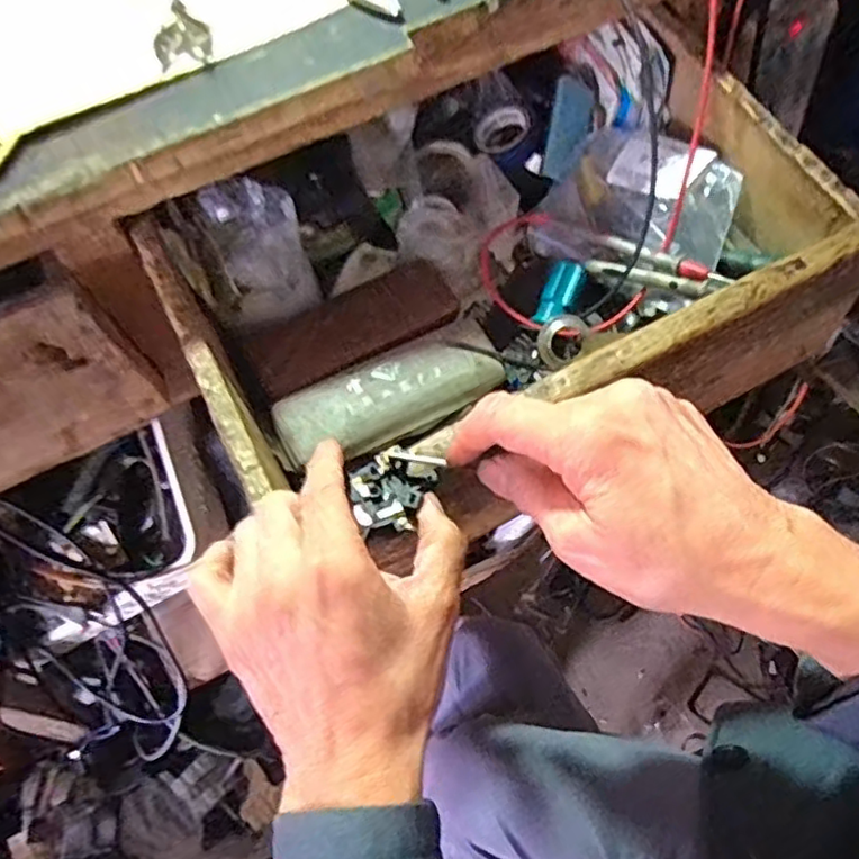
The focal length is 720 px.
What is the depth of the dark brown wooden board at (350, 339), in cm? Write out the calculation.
Edges: (252, 372), (448, 285)
Physical size: about 14.6 cm
Apparent size = sqrt((448 - 252)^2 + (372 - 285)^2) = 214 px
Depth = focal length * physical size / apparent size = 720 * 14.6 / 214 = 49.1 cm
